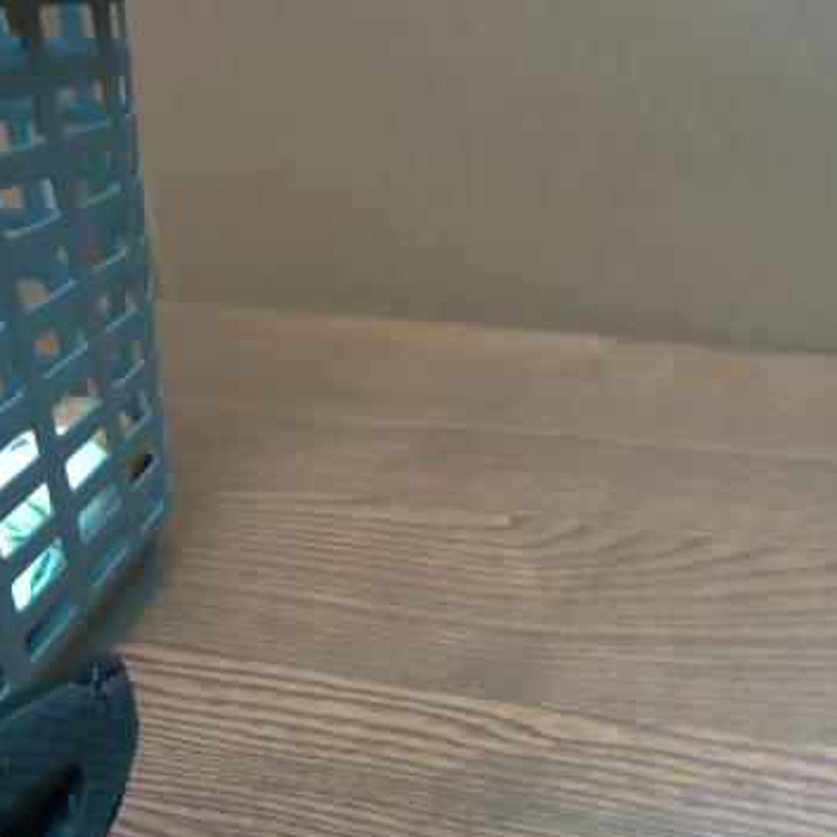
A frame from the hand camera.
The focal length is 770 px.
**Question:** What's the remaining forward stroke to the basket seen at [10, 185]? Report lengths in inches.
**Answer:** 6 inches

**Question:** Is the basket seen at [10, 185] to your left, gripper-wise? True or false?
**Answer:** true

